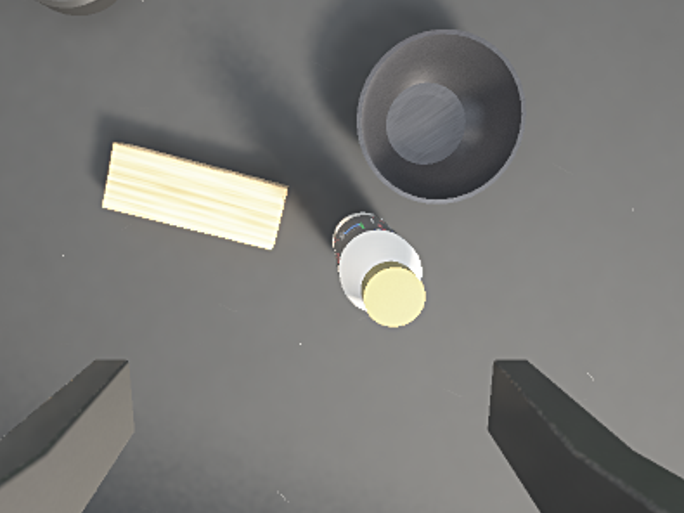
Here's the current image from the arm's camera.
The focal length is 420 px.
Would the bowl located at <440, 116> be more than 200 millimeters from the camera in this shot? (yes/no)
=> yes
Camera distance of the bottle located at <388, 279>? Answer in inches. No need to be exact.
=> 8 inches
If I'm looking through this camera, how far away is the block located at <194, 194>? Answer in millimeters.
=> 299 millimeters
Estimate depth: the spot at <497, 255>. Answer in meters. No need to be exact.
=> 0.35 meters
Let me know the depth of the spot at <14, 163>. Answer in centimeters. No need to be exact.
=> 31 centimeters
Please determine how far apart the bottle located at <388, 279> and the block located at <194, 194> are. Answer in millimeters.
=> 169 millimeters
